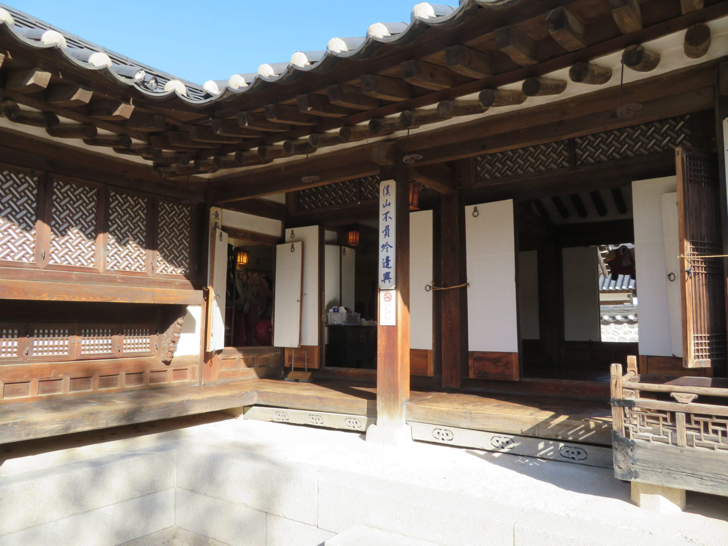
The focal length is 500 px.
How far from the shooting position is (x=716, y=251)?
3705 millimetres

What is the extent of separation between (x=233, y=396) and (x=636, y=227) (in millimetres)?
4897

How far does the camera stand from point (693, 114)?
4.79 meters

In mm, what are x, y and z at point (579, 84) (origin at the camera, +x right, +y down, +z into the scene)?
(1814, -1587, 4180)

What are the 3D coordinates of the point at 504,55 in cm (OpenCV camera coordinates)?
(107, -167, 380)

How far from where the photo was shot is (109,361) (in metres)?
5.80

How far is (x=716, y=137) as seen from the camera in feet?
12.6

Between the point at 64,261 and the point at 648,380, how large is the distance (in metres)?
5.76

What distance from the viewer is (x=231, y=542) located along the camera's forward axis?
4.03 m

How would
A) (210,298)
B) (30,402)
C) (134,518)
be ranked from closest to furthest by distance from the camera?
(134,518) → (30,402) → (210,298)

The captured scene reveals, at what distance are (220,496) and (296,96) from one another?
3.46 m

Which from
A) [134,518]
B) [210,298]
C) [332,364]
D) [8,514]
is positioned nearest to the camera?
[8,514]

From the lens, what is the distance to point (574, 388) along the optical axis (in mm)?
5375

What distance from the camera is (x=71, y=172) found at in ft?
18.1

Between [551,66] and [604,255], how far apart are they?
10.6 meters

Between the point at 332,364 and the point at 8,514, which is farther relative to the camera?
the point at 332,364

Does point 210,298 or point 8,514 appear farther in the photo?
point 210,298

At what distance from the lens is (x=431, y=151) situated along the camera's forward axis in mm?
5270

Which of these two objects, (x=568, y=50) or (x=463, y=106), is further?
(x=463, y=106)

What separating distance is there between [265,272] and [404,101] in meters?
7.26

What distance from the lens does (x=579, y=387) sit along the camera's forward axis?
5.34 metres

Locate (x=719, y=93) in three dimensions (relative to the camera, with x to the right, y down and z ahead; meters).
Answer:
(2.70, -1.36, 3.77)

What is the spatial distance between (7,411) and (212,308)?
270cm
